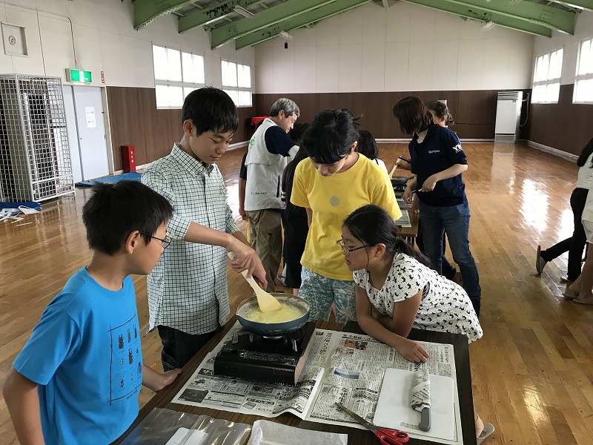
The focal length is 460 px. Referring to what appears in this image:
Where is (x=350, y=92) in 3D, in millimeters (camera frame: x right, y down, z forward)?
(1966, -4760, 16812)

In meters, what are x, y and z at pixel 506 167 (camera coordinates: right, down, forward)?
(4.68, -1.23, 10.24)

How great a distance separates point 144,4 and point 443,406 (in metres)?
10.6

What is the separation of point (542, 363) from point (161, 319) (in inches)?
85.8

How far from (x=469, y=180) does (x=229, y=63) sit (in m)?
9.65

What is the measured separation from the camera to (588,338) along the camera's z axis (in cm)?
289

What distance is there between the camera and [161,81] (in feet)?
36.9

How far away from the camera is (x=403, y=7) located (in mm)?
15656

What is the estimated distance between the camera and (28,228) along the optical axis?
224 inches

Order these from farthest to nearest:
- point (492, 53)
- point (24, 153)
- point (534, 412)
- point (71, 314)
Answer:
point (492, 53), point (24, 153), point (534, 412), point (71, 314)

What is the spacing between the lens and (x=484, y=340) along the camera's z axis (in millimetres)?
2898

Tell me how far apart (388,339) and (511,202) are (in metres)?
6.10

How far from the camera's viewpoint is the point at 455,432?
1.04 meters

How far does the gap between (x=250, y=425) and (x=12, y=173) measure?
23.9 feet

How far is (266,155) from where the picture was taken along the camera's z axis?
322 centimetres

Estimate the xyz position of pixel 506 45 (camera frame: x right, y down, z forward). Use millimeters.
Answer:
(6995, -5885, 15297)

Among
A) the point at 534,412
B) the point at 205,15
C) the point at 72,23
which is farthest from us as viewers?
the point at 205,15

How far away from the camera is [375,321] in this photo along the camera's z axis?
1523 mm

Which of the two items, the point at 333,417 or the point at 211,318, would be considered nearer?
the point at 333,417

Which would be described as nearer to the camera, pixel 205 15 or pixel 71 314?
pixel 71 314

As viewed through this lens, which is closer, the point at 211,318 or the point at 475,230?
the point at 211,318

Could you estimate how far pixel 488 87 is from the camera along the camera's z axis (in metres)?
15.8

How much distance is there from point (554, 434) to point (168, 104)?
1143 centimetres
